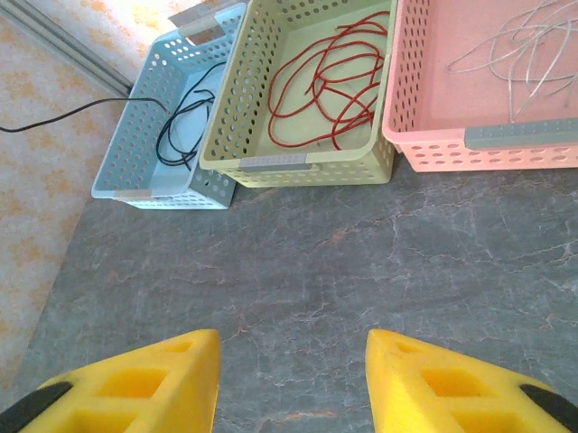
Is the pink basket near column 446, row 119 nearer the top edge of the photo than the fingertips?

Yes.

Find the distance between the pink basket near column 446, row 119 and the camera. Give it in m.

Roughly 0.358 m.

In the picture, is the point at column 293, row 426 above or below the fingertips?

Below.

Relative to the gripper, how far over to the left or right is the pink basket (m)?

0.157 m right.

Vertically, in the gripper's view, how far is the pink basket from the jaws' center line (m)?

0.002 m up.

